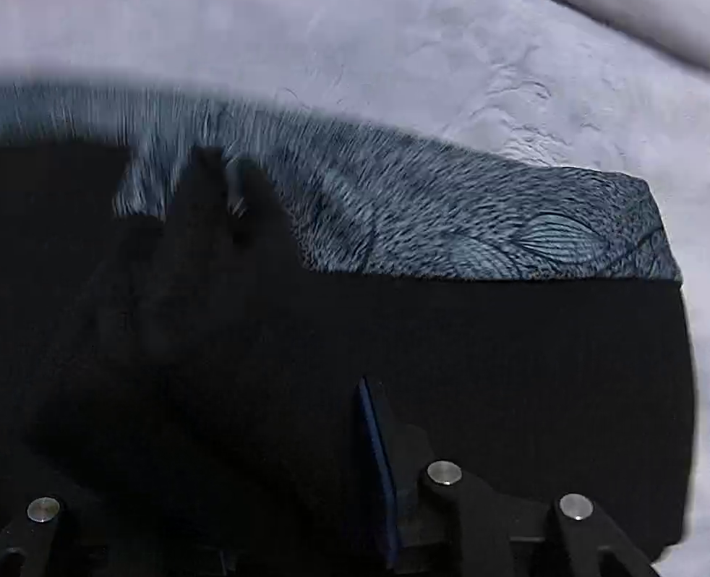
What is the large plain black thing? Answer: It looks like a piece of dark fabric, possibly a garment, with a patterned blue-grey part along its upper edge.
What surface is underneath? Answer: A pale, whitish, slightly wrinkled surface, perhaps a sheet.
What is the depth value of point (572,489), in inches? Answer: Approximately 4.8in.
Roughly how far is point (659,502) from the spot at pixel (495,365) in the actual scene, in inches? Answer: Approximately 3.6in.
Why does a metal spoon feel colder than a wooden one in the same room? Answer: Metal conducts heat away from your hand faster than wood does.
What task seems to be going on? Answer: A gripper seems to be handling or folding a piece of cloth.
How much farther into the scene does point (28,14) lie than point (527,330), in inches? Answer: Approximately 1.5in.
